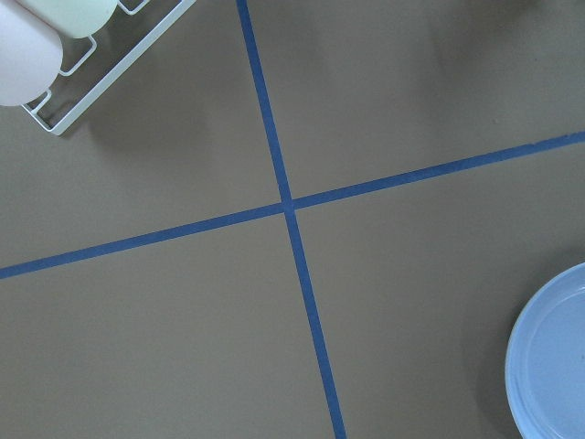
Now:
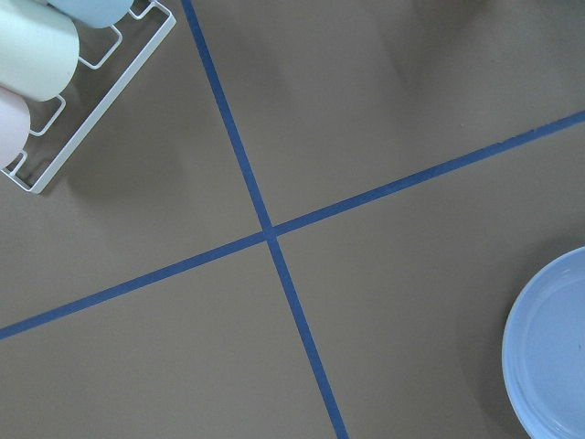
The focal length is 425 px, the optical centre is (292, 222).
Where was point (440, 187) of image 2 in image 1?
[466, 181]
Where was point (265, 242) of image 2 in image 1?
[283, 214]
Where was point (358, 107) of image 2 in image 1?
[394, 89]
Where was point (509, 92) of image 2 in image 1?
[549, 94]
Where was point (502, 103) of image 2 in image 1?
[540, 104]
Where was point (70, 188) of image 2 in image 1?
[91, 134]
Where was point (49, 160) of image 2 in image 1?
[73, 103]
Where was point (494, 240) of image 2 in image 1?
[514, 240]
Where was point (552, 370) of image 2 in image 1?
[553, 377]
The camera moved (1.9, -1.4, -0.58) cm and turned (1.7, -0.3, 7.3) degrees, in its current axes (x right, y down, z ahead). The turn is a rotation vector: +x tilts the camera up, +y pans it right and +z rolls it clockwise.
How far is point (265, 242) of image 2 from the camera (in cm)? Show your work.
In image 1: (283, 214)
Lens distortion: small
With the camera's turn undone = (283, 214) rotated by (-1.7, 0.3, -7.3) degrees = (285, 228)
Shift in x = 285 - 265 = 20 px
Pixels from centre = 285 - 292 = -7 px
Depth = (focal length * move right - pixels from centre * move ahead) / shift = (425 * 1.9 - (-7) * (-0.58)) / 20 = (807.5 - 4.06) / 20 = 803.44 / 20 = 40.2 cm
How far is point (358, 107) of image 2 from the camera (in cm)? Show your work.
In image 1: (394, 89)
Lens distortion: small
With the camera's turn undone = (394, 89) rotated by (-1.7, 0.3, -7.3) degrees = (379, 91)
Shift in x = 379 - 358 = 21 px
Pixels from centre = 379 - 292 = 87 px
Depth = (focal length * move right - pixels from centre * move ahead) / shift = (425 * 1.9 - 87 * (-0.58)) / 21 = (807.5 - (-50.46)) / 21 = 857.96 / 21 = 40.9 cm
